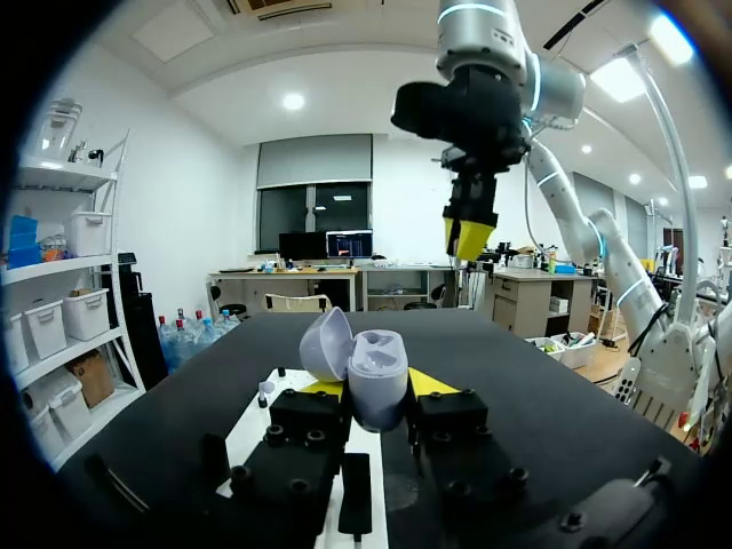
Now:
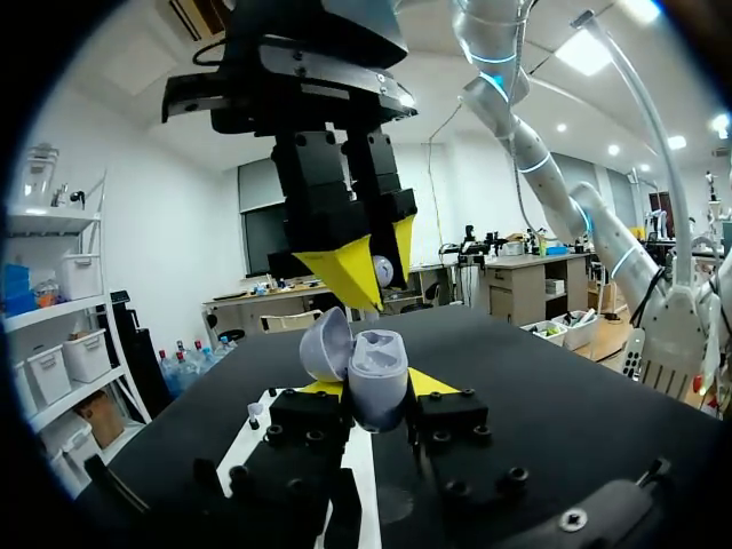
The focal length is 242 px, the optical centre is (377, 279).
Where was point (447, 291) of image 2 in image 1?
[453, 293]
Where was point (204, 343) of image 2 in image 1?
[205, 314]
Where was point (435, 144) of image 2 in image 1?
hidden
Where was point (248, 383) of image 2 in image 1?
[256, 360]
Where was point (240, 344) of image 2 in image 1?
[243, 322]
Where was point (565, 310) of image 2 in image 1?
[565, 330]
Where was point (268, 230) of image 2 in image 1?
[283, 209]
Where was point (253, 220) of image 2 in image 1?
[269, 197]
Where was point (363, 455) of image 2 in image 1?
[371, 441]
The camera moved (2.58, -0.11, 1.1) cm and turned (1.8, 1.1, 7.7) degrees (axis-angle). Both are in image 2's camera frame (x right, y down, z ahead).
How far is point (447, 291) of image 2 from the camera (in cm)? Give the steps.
Match in image 1: (453, 293)
Lens distortion: small
Without the rotation = (453, 293) rotated by (-1.8, -1.1, -7.7) degrees = (450, 291)
Parallax in x = 450 - 447 = 3 px, too small to triangulate
Estimated depth: about 246.6 cm
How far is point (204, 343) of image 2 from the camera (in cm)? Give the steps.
Match in image 1: (205, 314)
Lens distortion: too large to triangulate
Estimated depth: about 203.6 cm
